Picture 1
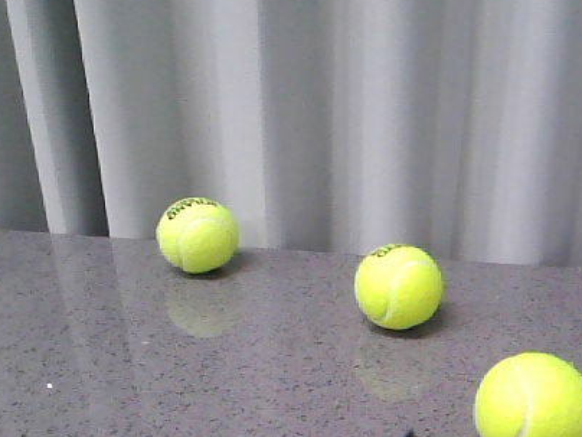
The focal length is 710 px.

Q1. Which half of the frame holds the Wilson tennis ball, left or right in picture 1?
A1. left

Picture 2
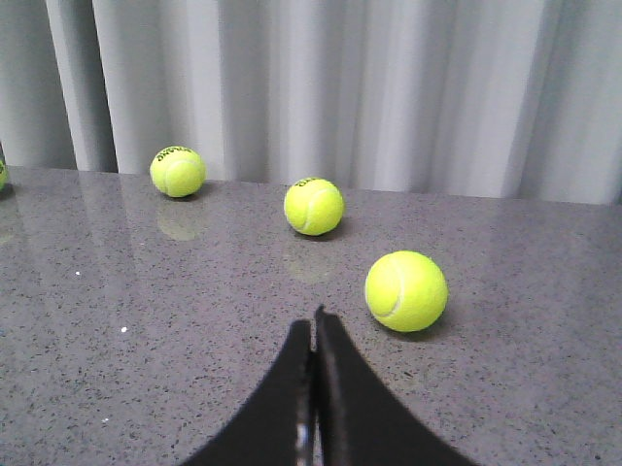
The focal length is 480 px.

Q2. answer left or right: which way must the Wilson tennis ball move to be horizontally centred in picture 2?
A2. right

